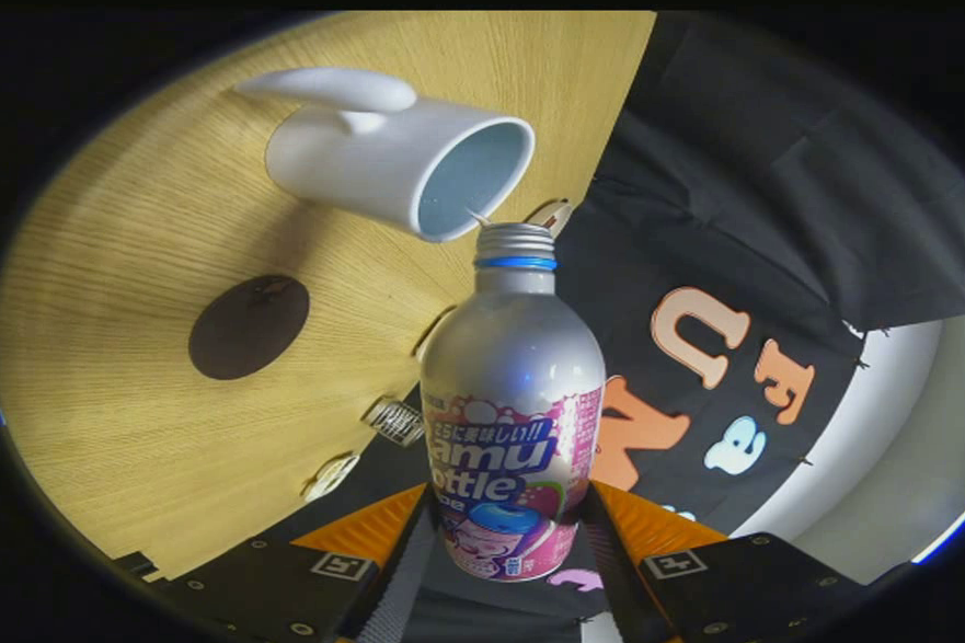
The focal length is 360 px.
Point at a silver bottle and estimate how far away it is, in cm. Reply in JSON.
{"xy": [513, 358], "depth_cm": 10.0}
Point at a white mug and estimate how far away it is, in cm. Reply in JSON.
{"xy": [386, 152], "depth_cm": 9.9}
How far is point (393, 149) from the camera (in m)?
0.098
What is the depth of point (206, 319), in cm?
15.2
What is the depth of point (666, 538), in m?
0.089
